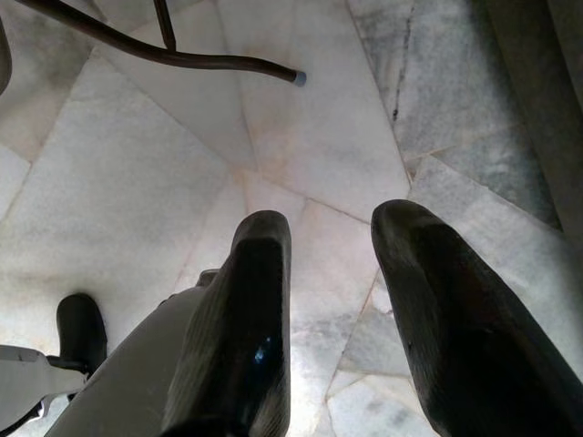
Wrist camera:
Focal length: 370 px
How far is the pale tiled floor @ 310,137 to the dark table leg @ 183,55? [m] ~0.255m
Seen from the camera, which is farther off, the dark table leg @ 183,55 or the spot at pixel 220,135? Farther: the spot at pixel 220,135
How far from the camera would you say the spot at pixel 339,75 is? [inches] Somewhere near 27.0in.
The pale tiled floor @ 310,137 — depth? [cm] Roughly 67.3cm from the viewpoint.
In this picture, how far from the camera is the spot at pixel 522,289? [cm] 67.4cm, roughly.
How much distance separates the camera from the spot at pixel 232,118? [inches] It's 26.3in away.
